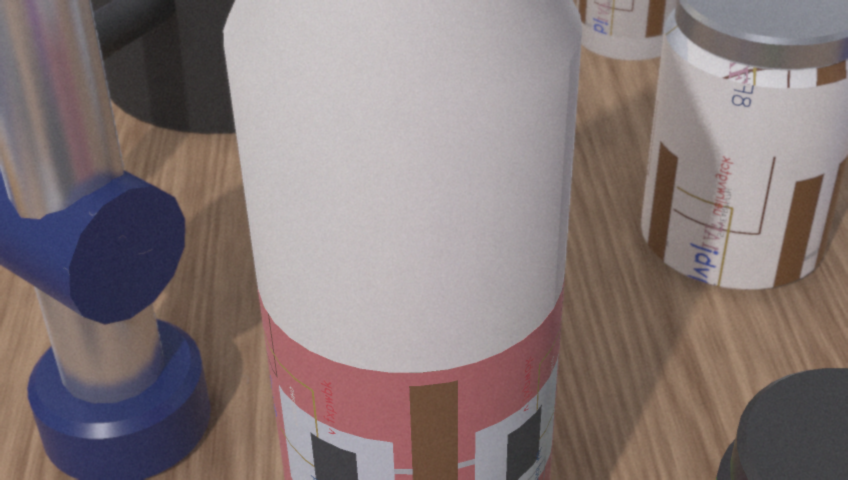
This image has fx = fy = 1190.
Which sits in front relative to the camera, the surface at (x=445, y=283) or the surface at (x=726, y=262)? Tell me briefly.
The surface at (x=445, y=283) is closer.
Is the surface at (x=132, y=155) further back in the scene than the surface at (x=824, y=69)? Reply YES or NO.
YES
From the surface at (x=648, y=177), how far is the surface at (x=445, y=283), in cm? Tell me briefly.
About 30.3 cm, straight-line.
